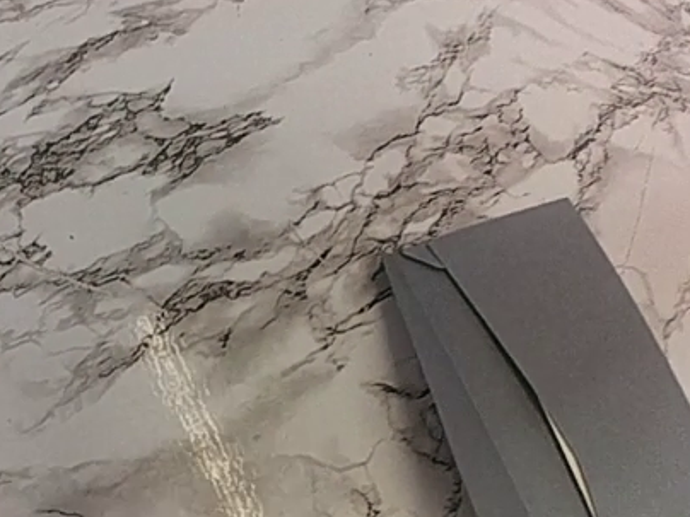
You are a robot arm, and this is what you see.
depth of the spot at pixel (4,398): 0.18 m
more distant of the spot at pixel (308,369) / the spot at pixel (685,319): the spot at pixel (685,319)
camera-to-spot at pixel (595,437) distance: 0.22 m
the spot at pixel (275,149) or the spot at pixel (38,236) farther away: the spot at pixel (275,149)
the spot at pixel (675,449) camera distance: 0.23 m
